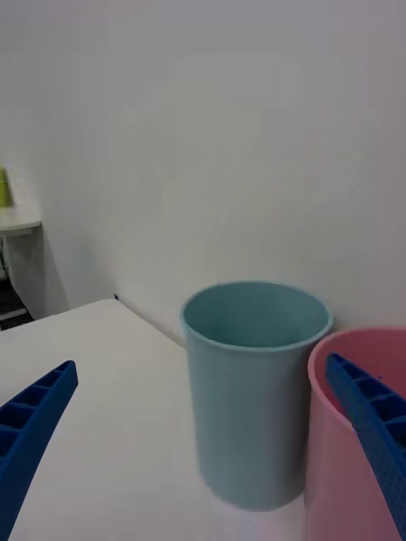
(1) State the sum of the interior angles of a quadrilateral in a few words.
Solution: 360 degrees
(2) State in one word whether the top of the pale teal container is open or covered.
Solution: open
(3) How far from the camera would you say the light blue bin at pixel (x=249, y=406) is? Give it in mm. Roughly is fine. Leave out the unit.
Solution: 322
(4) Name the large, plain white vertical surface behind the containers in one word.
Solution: wall
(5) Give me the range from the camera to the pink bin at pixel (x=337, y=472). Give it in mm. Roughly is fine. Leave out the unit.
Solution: 237
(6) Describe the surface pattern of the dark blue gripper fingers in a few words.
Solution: ribbed with slots
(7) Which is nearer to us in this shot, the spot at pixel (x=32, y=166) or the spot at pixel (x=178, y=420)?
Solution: spot at pixel (x=178, y=420)
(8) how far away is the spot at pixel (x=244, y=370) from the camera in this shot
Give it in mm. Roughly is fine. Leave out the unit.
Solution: 306
